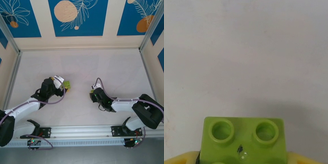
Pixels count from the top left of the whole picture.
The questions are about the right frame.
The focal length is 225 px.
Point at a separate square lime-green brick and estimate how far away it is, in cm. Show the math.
Location: (244, 162)
Opposite edges: (199, 160), (287, 163)
Size in pixels = √((287 − 199)² + (163 − 160)²) = 88 px
Real size ≈ 3.1 cm
Depth = focal length × real size / size in pixels = 225 × 3.1 / 88 = 7.9 cm
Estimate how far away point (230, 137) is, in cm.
7.8
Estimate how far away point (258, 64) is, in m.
0.141
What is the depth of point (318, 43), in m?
0.144
